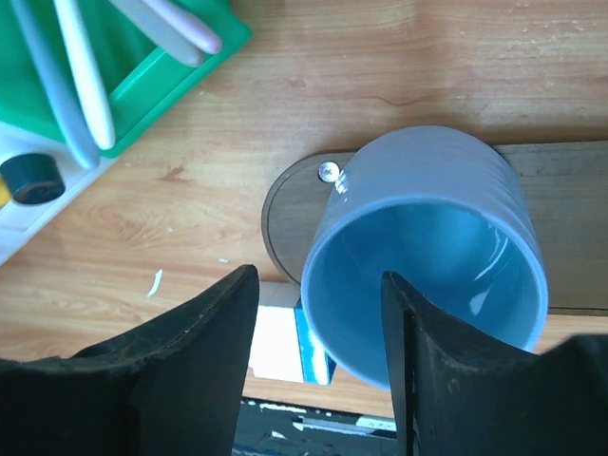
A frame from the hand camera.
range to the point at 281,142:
10.2 inches
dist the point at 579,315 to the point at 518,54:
6.6 inches
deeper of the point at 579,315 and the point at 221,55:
The point at 579,315
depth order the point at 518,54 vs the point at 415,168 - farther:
The point at 518,54
